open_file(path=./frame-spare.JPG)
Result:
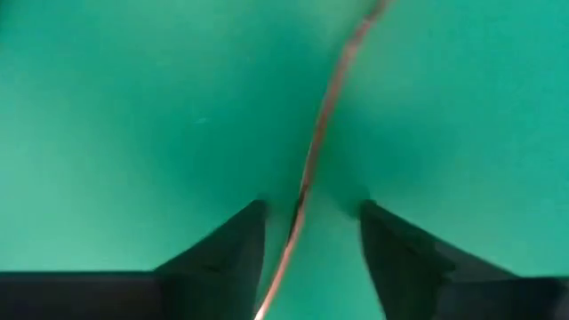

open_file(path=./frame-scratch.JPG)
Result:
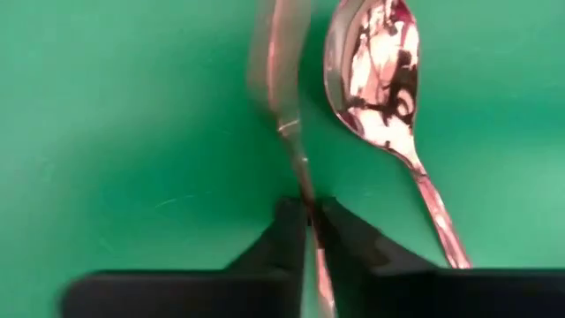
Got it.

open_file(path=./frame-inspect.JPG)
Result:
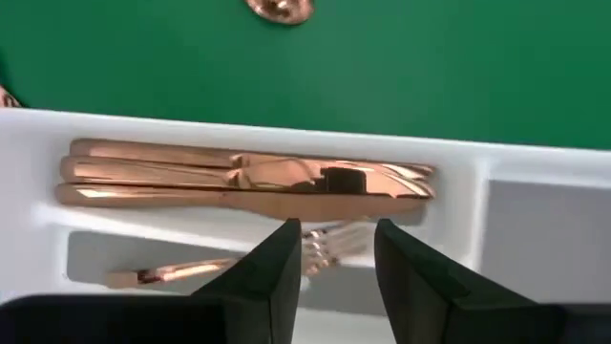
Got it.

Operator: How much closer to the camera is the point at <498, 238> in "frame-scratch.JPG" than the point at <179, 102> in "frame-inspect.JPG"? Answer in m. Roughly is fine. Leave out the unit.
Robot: 0.09
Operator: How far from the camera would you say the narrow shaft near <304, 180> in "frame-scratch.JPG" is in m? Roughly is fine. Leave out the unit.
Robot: 0.09
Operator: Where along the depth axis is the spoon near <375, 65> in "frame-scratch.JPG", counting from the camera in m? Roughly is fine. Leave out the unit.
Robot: 0.08
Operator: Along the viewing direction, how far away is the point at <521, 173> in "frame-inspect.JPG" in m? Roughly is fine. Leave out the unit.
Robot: 0.16
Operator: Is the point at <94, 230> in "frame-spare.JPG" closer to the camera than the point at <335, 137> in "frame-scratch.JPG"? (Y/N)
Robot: N.
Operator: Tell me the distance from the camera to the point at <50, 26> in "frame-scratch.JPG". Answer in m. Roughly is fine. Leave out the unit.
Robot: 0.06
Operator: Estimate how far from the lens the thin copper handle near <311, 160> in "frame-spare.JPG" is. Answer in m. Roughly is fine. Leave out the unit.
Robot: 0.10
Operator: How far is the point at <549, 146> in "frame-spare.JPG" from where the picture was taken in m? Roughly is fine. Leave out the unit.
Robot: 0.10
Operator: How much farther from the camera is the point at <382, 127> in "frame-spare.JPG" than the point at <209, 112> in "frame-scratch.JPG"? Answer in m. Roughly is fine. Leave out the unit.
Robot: 0.03
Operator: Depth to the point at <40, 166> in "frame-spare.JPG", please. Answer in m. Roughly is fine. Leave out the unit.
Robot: 0.10
